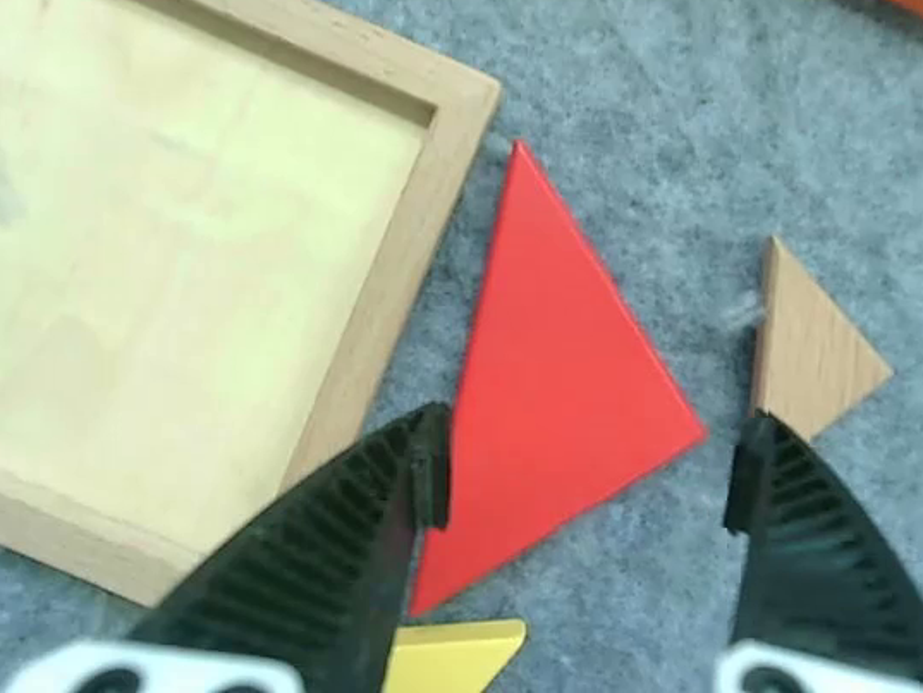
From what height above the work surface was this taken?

It's 6 inches up.

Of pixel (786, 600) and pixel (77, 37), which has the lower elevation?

It's pixel (77, 37).

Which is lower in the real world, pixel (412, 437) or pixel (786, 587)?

It's pixel (412, 437).

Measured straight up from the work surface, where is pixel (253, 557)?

It's 3 inches up.

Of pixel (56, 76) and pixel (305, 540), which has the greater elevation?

Pixel (305, 540) is higher.

